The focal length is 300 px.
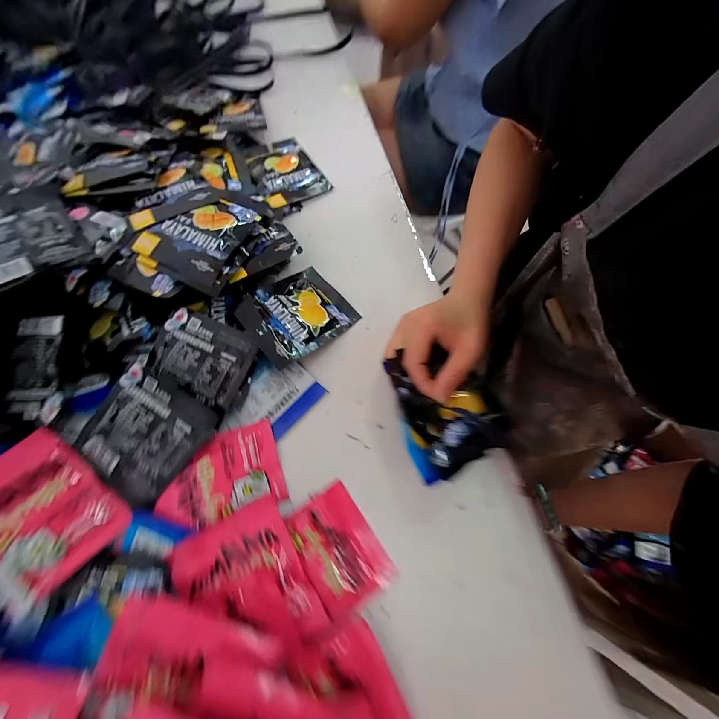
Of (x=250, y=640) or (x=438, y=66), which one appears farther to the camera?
(x=438, y=66)

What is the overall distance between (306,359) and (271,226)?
0.484 ft

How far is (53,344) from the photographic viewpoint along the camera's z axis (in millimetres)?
261

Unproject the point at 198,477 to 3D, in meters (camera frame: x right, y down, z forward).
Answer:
(-0.140, 0.102, 0.264)

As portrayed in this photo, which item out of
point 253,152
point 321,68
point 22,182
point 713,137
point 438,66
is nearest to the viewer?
point 713,137

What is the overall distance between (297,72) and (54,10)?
388 mm

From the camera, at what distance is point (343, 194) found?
389mm

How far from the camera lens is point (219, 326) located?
29.4 cm

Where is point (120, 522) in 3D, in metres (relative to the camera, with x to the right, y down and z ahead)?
(-0.198, 0.135, 0.253)

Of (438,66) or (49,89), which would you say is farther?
(438,66)

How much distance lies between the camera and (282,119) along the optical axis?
42.8cm

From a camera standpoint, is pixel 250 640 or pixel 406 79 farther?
pixel 406 79

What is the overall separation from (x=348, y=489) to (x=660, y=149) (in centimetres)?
31.8

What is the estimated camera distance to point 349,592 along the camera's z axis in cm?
24.1

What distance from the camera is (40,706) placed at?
7.61 inches

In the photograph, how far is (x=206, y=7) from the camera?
0.532 metres

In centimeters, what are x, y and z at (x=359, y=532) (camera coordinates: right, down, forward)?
(0.0, 14.9, 26.3)

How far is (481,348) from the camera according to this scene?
9.83 inches

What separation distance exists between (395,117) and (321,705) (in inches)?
36.47

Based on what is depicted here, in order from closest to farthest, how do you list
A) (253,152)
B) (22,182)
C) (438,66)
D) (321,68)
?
(22,182) → (253,152) → (321,68) → (438,66)

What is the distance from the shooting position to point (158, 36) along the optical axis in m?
0.475

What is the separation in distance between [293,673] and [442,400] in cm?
21.7

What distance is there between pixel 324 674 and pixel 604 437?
0.502 metres
